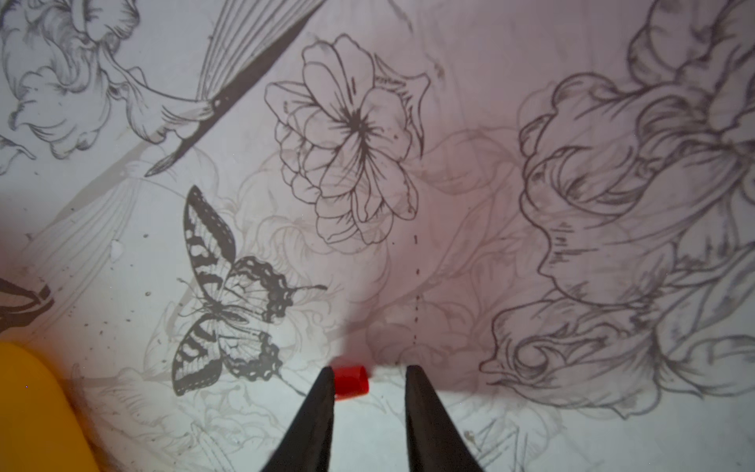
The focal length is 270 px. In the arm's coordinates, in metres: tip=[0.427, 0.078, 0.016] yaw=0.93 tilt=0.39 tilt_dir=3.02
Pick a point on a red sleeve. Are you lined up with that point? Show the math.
Red sleeve: at (351, 382)
Going straight down, the gripper lands at: (376, 371)
Offset right in the picture ~ -0.009 m
Offset up in the picture ~ -0.003 m
Picture right, in the arm's axes = (cos(yaw), sin(yaw)) = (cos(0.93), sin(0.93)) = (0.598, 0.802)
Picture up, in the arm's axes = (-sin(yaw), cos(yaw)) = (-0.802, 0.598)
Move = offset right * picture right + offset up * picture up = -0.009 * (0.598, 0.802) + (-0.003) * (-0.802, 0.598) = (-0.003, -0.009) m
Goal = tip + move = (0.427, 0.078) + (-0.003, -0.009) = (0.424, 0.069) m
Length of the move = sqrt((-0.003)**2 + (-0.009)**2) = 0.009 m
Lined up (within 0.02 m)? 0.009 < 0.02, so yes
